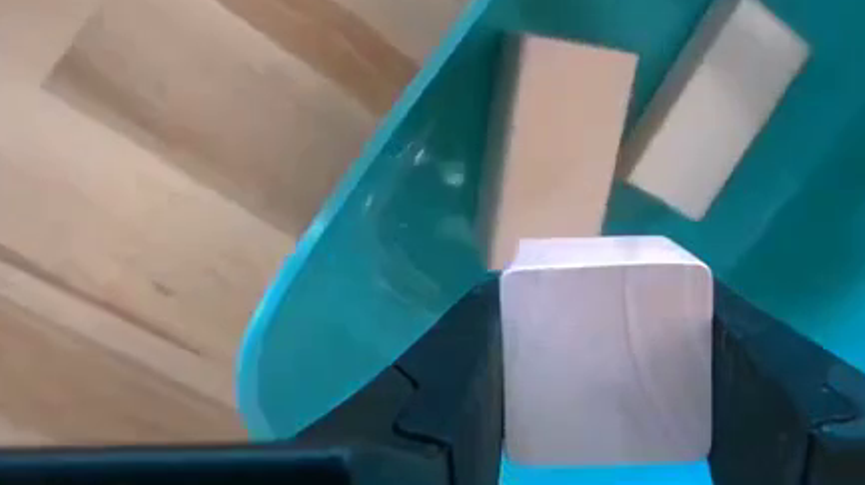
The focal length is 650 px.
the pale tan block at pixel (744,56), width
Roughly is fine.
3 cm

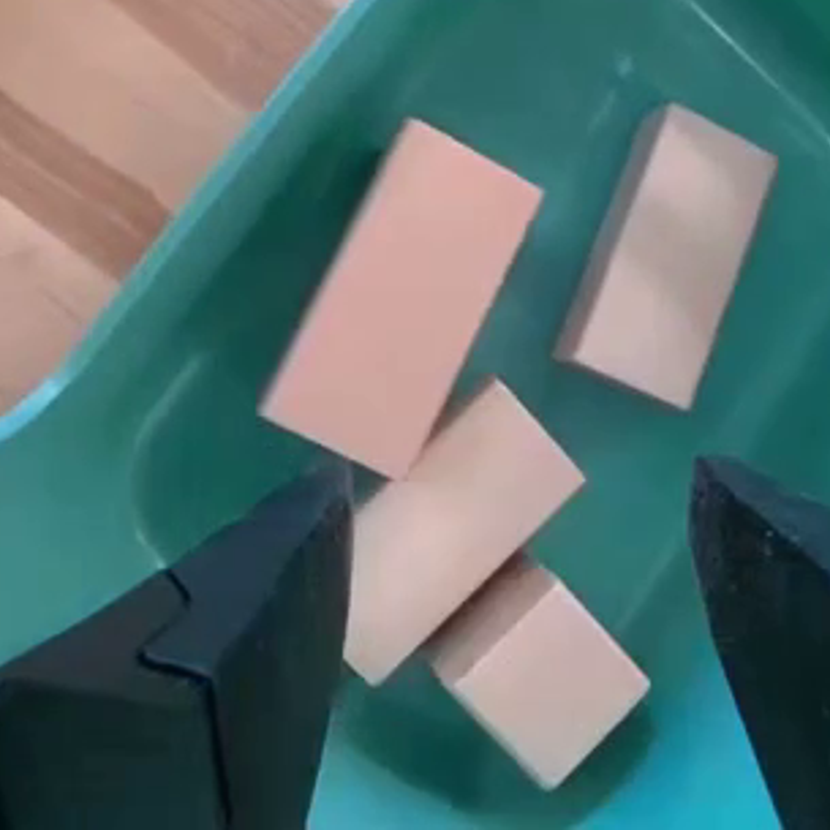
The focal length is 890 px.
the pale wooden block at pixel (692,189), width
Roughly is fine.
3 cm

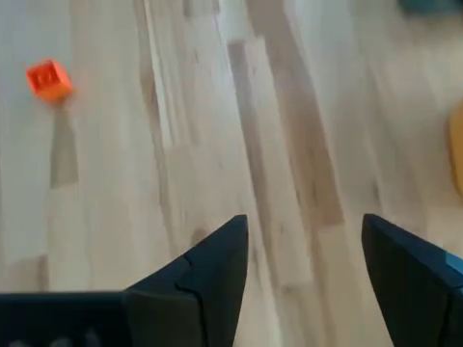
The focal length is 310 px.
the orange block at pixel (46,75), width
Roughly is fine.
4 cm

